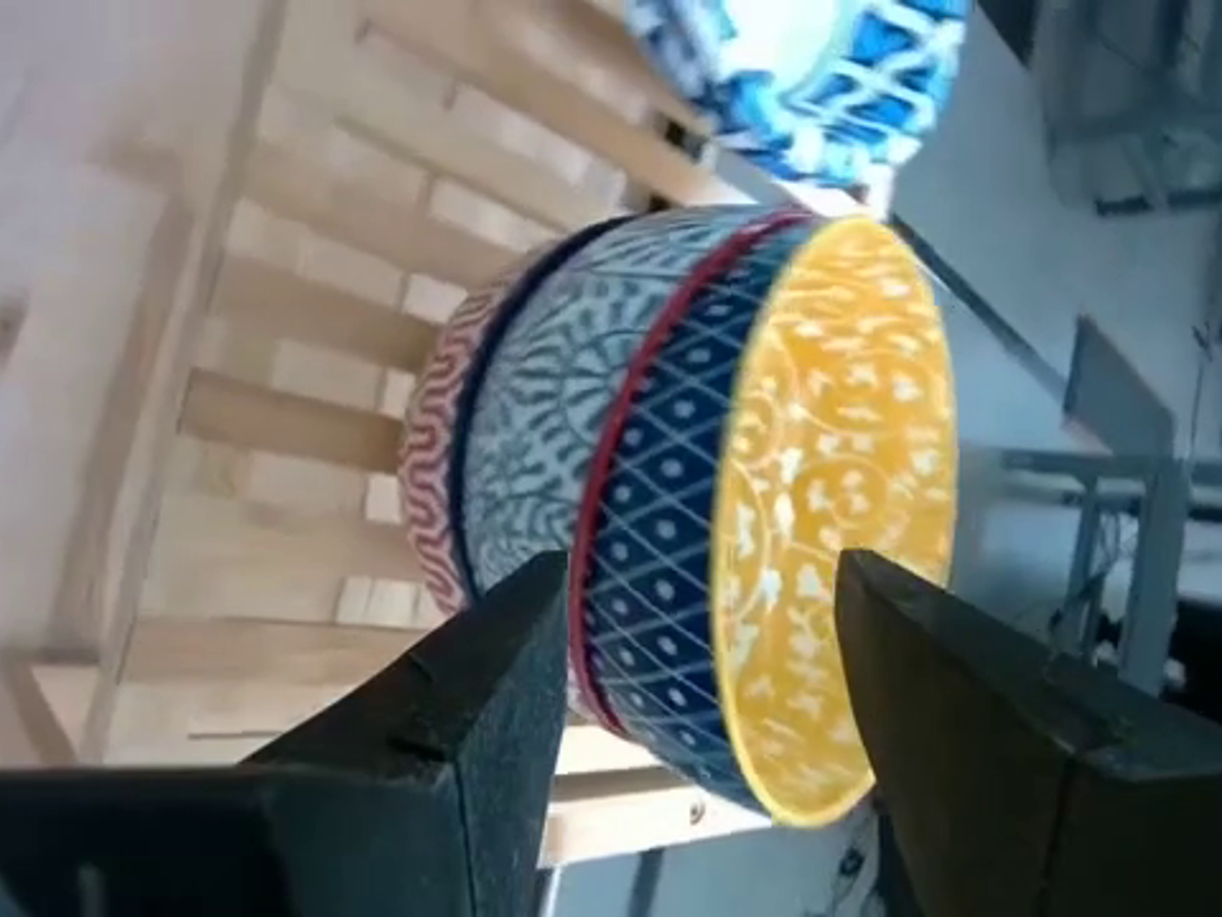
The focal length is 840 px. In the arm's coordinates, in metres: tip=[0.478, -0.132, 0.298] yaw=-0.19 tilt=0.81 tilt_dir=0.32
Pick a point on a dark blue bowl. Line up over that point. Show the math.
Dark blue bowl: pixel (663, 533)
Where the gripper would land: (444, 548)
Offset right in the image: about 0.009 m
Offset up in the image: about 0.006 m
Image right, in the arm's axes = (cos(yaw), sin(yaw)) = (cos(-0.19), sin(-0.19)) = (0.982, -0.189)
Image up, in the arm's axes = (-sin(yaw), cos(yaw)) = (0.189, 0.982)
Move = offset right * image right + offset up * image up = 0.009 * (0.982, -0.189) + 0.006 * (0.189, 0.982) = (0.010, 0.004) m
Target = tip + move = (0.478, -0.132) + (0.010, 0.004) = (0.488, -0.128) m
Length of the move = sqrt(0.010^2 + 0.004^2) = 0.011 m
Lined up before the move (within 0.02 m)? 0.011 < 0.02, so yes
